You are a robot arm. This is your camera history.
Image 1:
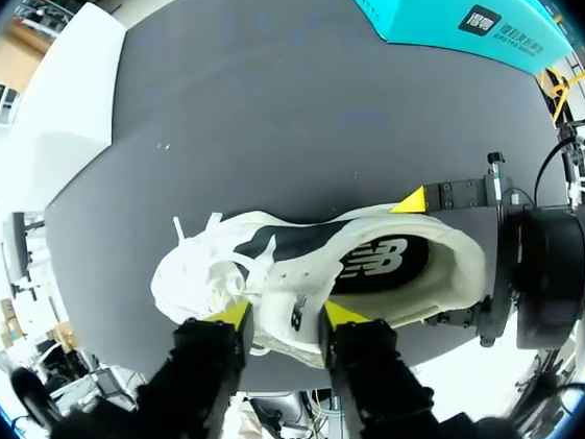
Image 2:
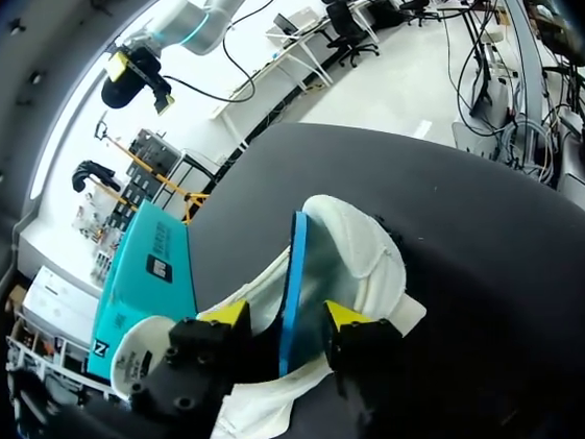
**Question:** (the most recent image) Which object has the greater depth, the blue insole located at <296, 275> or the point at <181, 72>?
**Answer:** the point at <181, 72>

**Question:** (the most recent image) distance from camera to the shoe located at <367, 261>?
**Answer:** 9.5 cm

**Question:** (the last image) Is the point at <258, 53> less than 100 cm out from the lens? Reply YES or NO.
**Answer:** NO

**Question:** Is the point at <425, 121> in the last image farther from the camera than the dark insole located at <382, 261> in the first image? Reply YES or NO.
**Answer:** YES

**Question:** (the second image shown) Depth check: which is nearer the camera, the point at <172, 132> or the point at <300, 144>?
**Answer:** the point at <300, 144>

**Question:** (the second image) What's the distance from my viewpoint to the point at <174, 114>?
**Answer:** 231.2 cm

